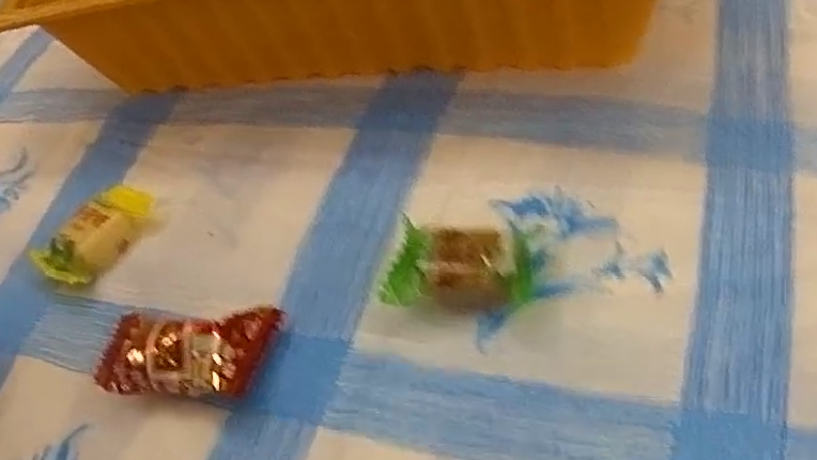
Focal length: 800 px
Query: To blur out the red candy seen at 151,355 for privacy, which half of the image can stay sharp, right or left?
Result: Right
Query: Would the red candy seen at 151,355 be cut away before the middle if you cropped the photo bit by bit from its right side?
Result: No
